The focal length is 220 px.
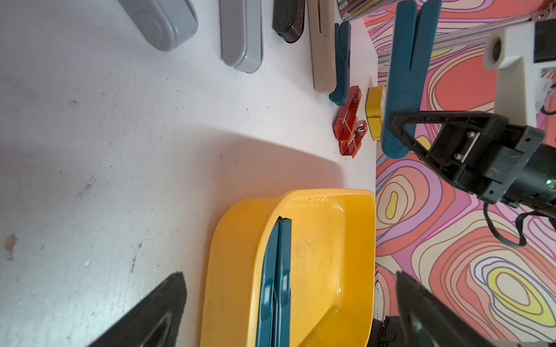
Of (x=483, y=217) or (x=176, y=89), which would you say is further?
(x=483, y=217)

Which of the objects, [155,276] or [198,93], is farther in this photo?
[198,93]

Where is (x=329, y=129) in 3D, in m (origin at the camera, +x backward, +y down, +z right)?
(-0.396, -0.077, 0.096)

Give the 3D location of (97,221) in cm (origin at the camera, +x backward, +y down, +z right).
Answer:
(-13.2, 2.6, -10.5)

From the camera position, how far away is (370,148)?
2.140 ft

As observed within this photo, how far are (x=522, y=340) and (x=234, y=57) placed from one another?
0.93 metres

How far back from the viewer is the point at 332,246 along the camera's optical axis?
1.348 ft

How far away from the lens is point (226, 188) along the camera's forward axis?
20.7cm

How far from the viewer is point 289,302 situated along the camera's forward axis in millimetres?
235

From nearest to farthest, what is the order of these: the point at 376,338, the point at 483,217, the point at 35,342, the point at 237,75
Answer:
the point at 35,342 < the point at 237,75 < the point at 376,338 < the point at 483,217

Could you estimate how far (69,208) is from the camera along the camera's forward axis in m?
0.12

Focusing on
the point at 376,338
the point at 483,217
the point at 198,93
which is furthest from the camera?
the point at 483,217

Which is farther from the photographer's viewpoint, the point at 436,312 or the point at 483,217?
the point at 483,217

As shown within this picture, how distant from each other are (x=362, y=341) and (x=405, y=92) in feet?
1.21

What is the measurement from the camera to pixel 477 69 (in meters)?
0.62

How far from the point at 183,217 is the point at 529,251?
2.767 feet

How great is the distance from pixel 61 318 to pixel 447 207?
2.742 ft

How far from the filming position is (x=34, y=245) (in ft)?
0.37

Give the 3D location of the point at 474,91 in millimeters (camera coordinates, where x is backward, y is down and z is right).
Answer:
(-627, -236, 604)

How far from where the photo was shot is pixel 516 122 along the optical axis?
0.607 feet

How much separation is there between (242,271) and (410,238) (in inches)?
29.46

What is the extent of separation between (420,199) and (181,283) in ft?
2.60

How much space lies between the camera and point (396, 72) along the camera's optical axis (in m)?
0.21
